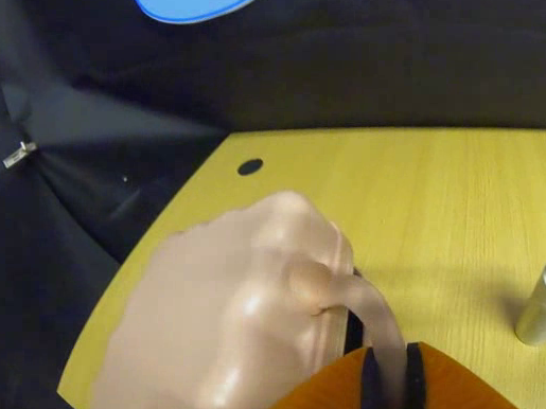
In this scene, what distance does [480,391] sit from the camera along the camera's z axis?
83mm

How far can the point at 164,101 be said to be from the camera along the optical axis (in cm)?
70.8

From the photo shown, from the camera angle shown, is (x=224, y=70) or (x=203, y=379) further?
(x=224, y=70)

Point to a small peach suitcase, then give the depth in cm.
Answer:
[215, 336], 15.6 cm

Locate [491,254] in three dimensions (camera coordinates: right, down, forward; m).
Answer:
(0.255, 0.073, 0.346)

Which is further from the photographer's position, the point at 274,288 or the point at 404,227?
the point at 404,227

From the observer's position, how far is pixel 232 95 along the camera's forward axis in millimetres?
639

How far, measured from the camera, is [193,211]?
62.9 centimetres

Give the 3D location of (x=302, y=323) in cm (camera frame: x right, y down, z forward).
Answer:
(1.1, 6.9, 16.9)

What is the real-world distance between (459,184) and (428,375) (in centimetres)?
42.3

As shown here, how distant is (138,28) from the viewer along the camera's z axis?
55.3cm

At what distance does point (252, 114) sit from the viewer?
66.8 cm

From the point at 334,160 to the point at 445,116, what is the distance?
8.45 inches

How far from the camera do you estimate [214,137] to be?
782 mm

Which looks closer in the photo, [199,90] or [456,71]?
[456,71]

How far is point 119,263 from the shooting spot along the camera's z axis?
2.617 ft

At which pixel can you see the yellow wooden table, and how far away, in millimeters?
[459, 188], 445 millimeters

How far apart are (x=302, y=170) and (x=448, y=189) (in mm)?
259

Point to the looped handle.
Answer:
[364,296]

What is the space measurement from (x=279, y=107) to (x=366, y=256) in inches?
14.44
